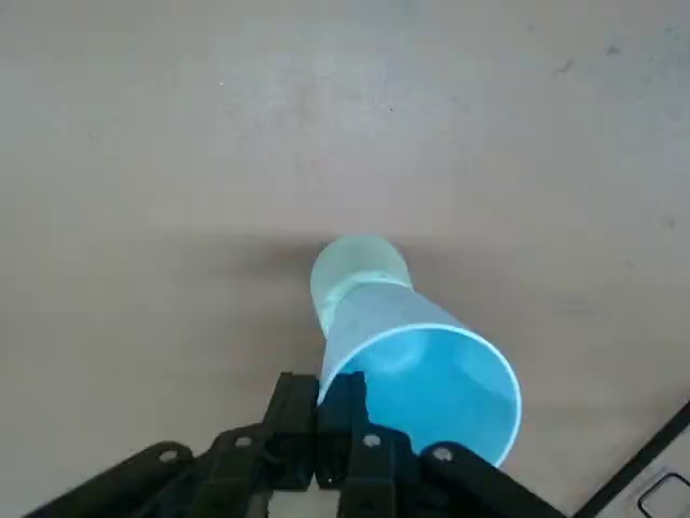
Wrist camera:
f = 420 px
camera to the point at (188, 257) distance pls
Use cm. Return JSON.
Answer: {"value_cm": 30.6}
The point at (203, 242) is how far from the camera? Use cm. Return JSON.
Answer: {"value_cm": 30.4}
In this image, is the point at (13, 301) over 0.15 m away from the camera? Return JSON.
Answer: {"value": true}
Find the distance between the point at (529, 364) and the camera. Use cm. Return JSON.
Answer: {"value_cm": 33.7}
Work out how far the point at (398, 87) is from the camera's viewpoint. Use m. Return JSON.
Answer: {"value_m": 0.289}
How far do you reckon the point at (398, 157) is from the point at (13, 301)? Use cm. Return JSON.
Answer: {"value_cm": 30.3}
